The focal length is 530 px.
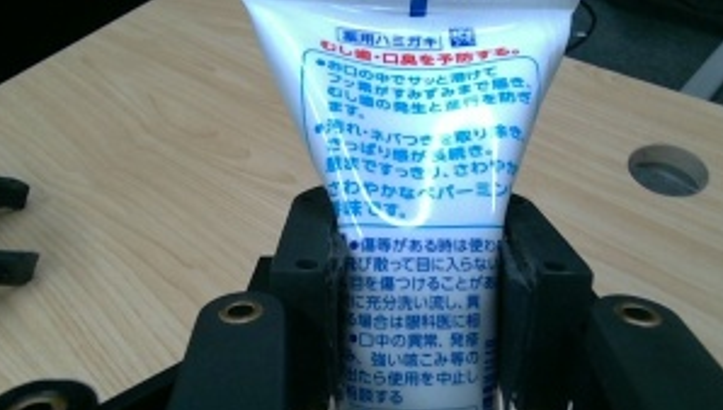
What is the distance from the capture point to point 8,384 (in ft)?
0.99

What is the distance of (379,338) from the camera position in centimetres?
8.5

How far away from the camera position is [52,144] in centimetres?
44.8

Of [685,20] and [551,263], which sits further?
[685,20]

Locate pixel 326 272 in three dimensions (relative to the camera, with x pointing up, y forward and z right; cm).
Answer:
(-1.0, 7.4, -0.5)

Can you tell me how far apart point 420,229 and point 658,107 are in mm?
380

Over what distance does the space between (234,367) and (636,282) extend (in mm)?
295

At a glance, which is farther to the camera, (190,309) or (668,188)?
(668,188)

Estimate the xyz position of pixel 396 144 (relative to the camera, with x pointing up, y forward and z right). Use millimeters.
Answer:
(10, 87, 6)

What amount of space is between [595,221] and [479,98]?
0.906 ft

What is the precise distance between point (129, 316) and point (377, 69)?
292 mm

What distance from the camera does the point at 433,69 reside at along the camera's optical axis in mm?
88

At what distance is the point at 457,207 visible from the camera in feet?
0.28

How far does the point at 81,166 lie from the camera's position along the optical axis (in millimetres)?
424

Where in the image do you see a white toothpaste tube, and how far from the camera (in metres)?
(416, 163), 0.087 metres

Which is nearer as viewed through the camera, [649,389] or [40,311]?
[649,389]

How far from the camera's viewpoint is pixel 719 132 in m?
0.37

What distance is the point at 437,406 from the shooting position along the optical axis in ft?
0.28
